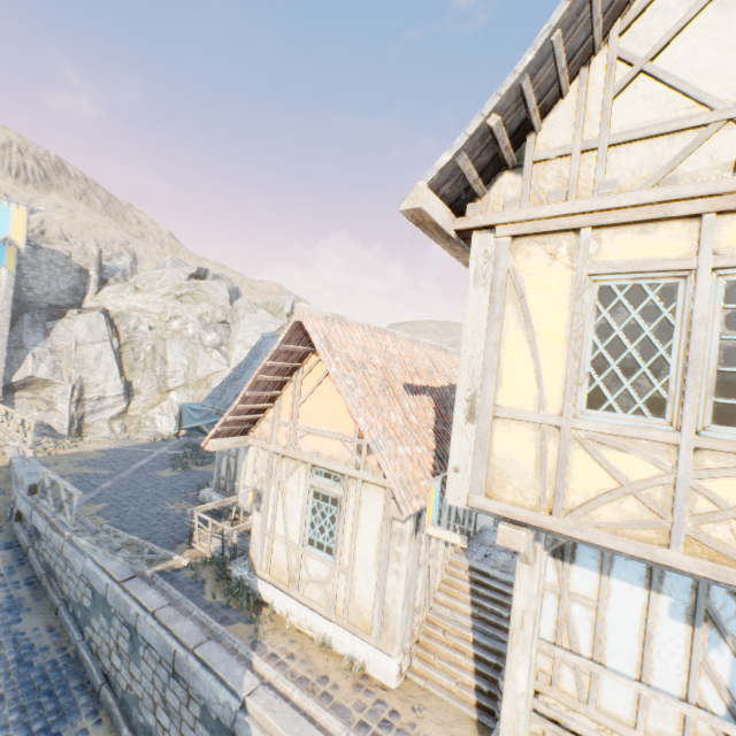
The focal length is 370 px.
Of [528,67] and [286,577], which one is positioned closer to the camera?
[528,67]

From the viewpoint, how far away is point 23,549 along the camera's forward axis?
11500 mm

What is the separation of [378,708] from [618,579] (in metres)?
4.20

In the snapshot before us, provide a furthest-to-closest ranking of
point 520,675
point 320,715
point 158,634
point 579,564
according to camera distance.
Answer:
point 158,634
point 320,715
point 579,564
point 520,675

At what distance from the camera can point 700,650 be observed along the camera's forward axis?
439 centimetres

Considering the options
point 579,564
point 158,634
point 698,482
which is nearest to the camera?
point 698,482

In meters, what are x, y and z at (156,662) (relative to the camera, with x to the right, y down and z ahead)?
(-4.06, 5.68, 7.08)

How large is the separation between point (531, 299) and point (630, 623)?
4.52 m

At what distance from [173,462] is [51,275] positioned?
28.8 m

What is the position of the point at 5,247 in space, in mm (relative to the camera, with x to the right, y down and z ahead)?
(-5962, -1975, 6047)

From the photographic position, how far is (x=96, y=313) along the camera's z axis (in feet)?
115

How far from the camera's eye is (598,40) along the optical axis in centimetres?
339

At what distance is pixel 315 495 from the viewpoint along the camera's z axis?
7.68 meters

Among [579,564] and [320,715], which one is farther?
[320,715]

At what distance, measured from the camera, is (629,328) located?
10.7ft

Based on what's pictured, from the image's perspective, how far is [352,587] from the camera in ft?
23.0

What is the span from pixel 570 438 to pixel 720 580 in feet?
4.55

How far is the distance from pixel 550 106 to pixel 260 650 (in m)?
9.22

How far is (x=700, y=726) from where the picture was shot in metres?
4.36

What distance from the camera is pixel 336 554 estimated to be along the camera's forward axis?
285 inches

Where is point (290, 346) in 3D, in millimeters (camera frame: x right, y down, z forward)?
(-1491, -409, 7066)

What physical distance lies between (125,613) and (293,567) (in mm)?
3554

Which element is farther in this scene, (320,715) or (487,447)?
(320,715)
